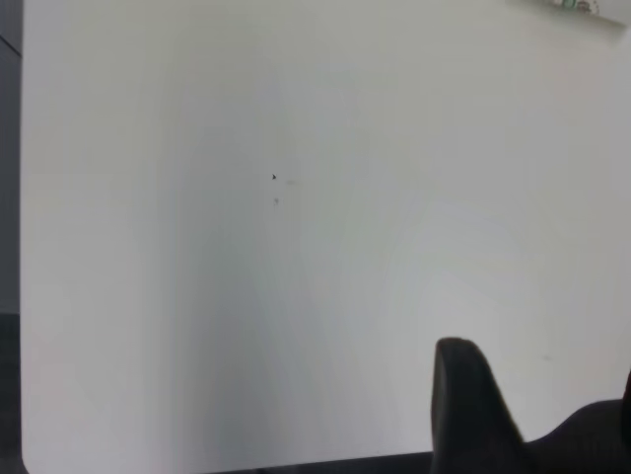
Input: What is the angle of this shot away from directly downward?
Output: 11°
